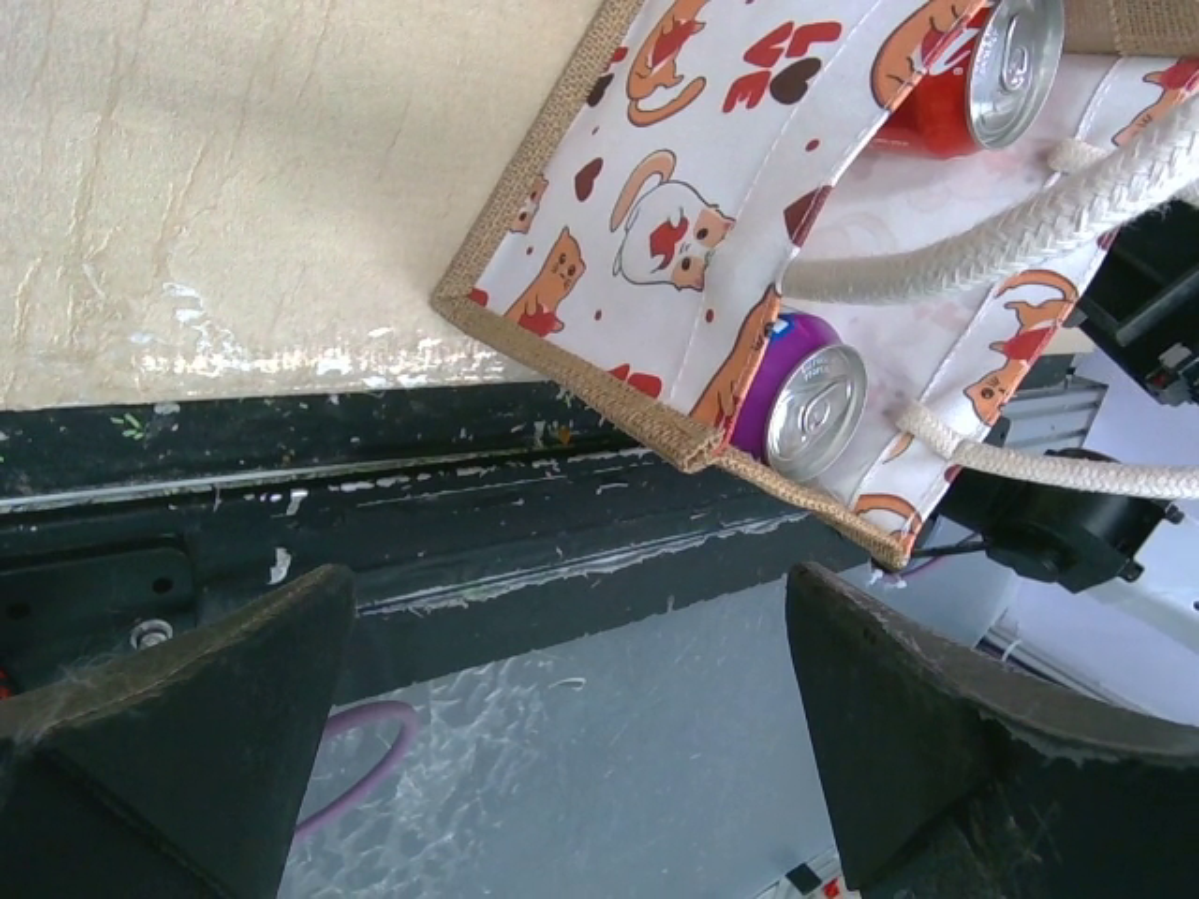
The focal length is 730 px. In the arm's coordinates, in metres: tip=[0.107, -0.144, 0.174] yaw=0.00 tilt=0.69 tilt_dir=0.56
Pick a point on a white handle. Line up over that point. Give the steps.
White handle: pixel (1134, 178)
Spot straight below the gripper: (323, 351)
Gap right in the picture ≈ 0.055 m
Gap up in the picture ≈ 0.080 m
Picture right, in the arm's axes = (cos(yaw), sin(yaw)) = (cos(0.00), sin(0.00)) = (1.000, 0.000)
Picture up, in the arm's axes = (-sin(yaw), cos(yaw)) = (0.000, 1.000)
Move = gap right × picture right + gap up × picture up = 0.055 × (1.000, 0.000) + 0.080 × (0.000, 1.000) = (0.055, 0.080) m
Goal = tip + move = (0.107, -0.144) + (0.055, 0.080) = (0.162, -0.064) m
Length of the move = √(0.055² + 0.080²) = 0.097 m
Lined up before moving (within 0.02 m)? 0.097 ≥ 0.02, so no
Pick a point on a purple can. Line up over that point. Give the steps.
Purple can: pixel (806, 401)
Spot straight below the gripper: (323, 351)
Gap right in the picture ≈ 0.133 m
Gap up in the picture ≈ -0.012 m
Picture right, in the arm's axes = (cos(yaw), sin(yaw)) = (cos(0.00), sin(0.00)) = (1.000, 0.000)
Picture up, in the arm's axes = (-sin(yaw), cos(yaw)) = (0.000, 1.000)
Move = gap right × picture right + gap up × picture up = 0.133 × (1.000, 0.000) + (-0.012) × (0.000, 1.000) = (0.133, -0.012) m
Goal = tip + move = (0.107, -0.144) + (0.133, -0.012) = (0.240, -0.156) m
Length of the move = √(0.133² + (-0.012)²) = 0.134 m
Lined up before moving (within 0.02 m)? 0.134 ≥ 0.02, so no
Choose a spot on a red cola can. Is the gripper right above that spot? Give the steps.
Red cola can: pixel (980, 94)
Spot straight below the gripper: (323, 351)
Gap right in the picture ≈ 0.200 m
Gap up in the picture ≈ 0.087 m
Picture right, in the arm's axes = (cos(yaw), sin(yaw)) = (cos(0.00), sin(0.00)) = (1.000, 0.000)
Picture up, in the arm's axes = (-sin(yaw), cos(yaw)) = (0.000, 1.000)
Move = gap right × picture right + gap up × picture up = 0.200 × (1.000, 0.000) + 0.087 × (0.000, 1.000) = (0.200, 0.087) m
Goal = tip + move = (0.107, -0.144) + (0.200, 0.087) = (0.307, -0.057) m
Length of the move = √(0.200² + 0.087²) = 0.218 m
Lined up (within 0.02 m)? 0.218 ≥ 0.02, so no
